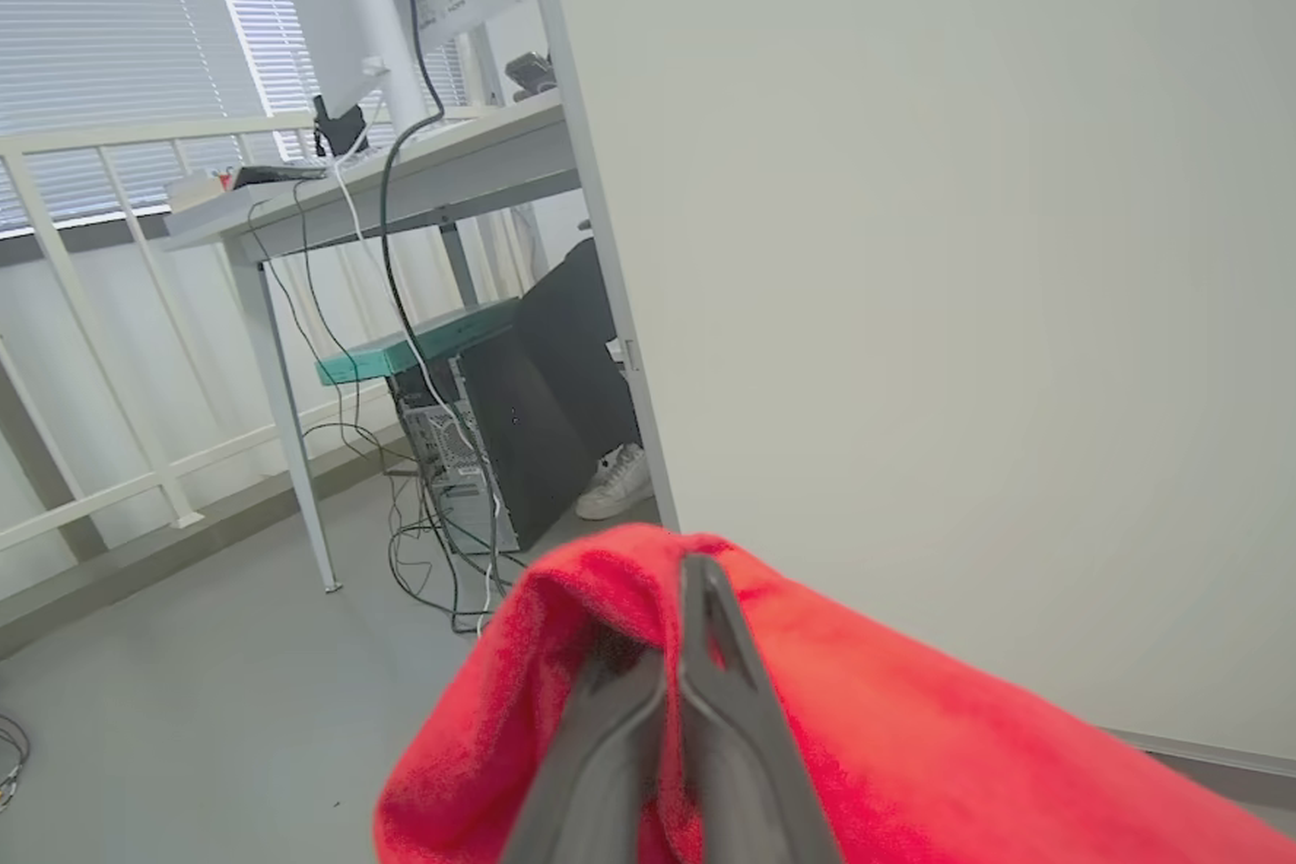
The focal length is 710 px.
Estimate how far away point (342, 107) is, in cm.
123.6
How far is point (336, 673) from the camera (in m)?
1.331
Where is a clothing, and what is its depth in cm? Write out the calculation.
Position in the image: (564, 313)
Edge pixels: (551, 271), (595, 455)
Size in pixels = √((595 - 551)² + (455 - 271)²) = 189 px
Actual size ≈ 42.0 cm
Distance from the camera = focal length · actual size / size in pixels = 710 · 42.0 / 189 = 157.8 cm
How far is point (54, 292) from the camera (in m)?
2.196
